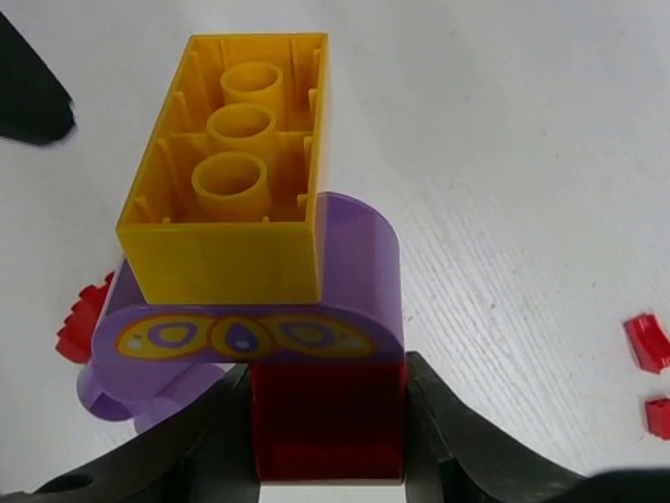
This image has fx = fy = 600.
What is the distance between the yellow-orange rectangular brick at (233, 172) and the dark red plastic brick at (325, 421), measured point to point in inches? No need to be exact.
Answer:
Around 2 in
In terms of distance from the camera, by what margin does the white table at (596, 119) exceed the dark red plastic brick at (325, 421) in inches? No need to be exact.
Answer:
Around 9 in
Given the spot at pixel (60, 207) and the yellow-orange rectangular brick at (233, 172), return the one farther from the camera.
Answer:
The spot at pixel (60, 207)
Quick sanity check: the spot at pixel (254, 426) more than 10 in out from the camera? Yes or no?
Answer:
No
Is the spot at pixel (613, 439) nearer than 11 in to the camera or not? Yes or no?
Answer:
No
